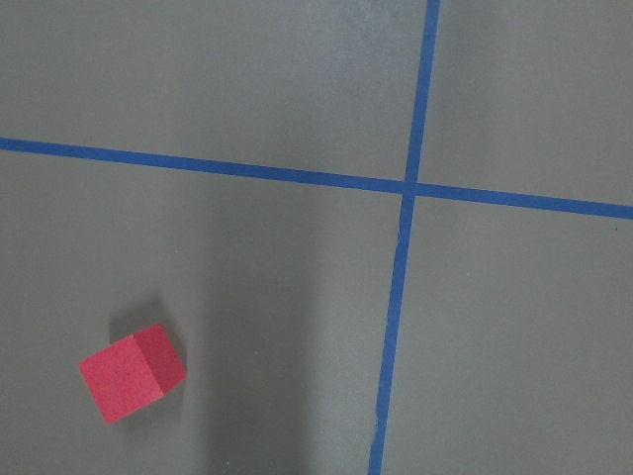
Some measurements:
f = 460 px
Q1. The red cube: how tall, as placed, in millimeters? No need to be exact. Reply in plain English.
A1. It's 52 millimeters tall.

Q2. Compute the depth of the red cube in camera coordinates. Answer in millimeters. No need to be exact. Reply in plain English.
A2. I'd estimate 331 millimeters.

